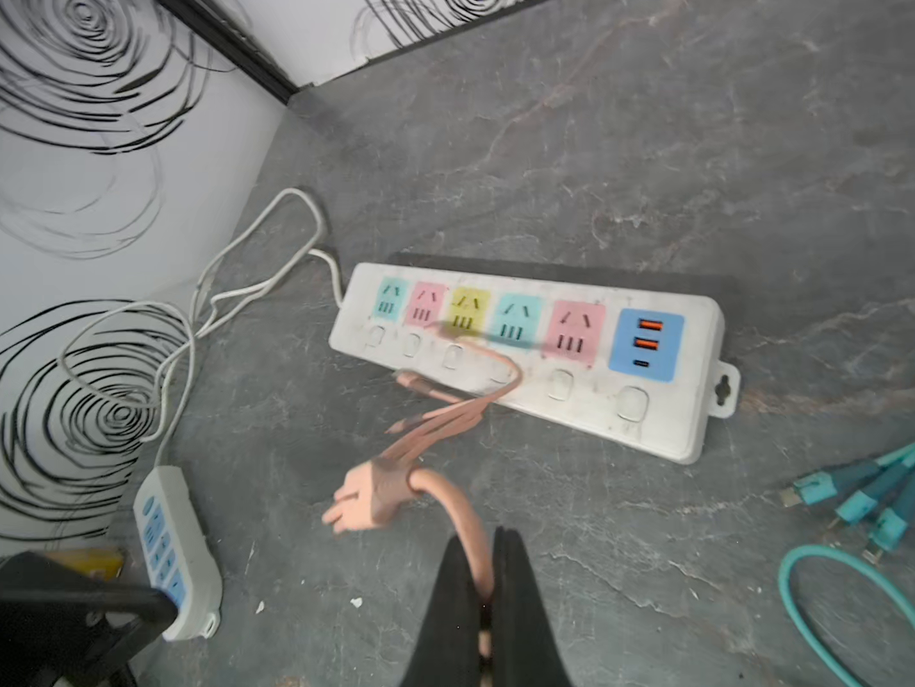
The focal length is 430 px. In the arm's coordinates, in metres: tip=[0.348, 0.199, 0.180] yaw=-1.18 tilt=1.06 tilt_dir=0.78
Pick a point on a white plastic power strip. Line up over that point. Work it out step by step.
White plastic power strip: pixel (612, 354)
Going straight down, the gripper lands at: (663, 544)
Error right in the image ≈ -0.003 m
Error up in the image ≈ 0.088 m
Image right, in the arm's axes = (cos(yaw), sin(yaw)) = (cos(-1.18), sin(-1.18)) = (0.381, -0.925)
Image up, in the arm's axes = (-sin(yaw), cos(yaw)) = (0.925, 0.381)
Move = error right × image right + error up × image up = -0.003 × (0.381, -0.925) + 0.088 × (0.925, 0.381) = (0.080, 0.036) m
Target = tip + move = (0.348, 0.199) + (0.080, 0.036) = (0.428, 0.235) m
Length of the move = √(0.080² + 0.036²) = 0.088 m
Already lined up (within 0.02 m)? 0.088 ≥ 0.02, so no
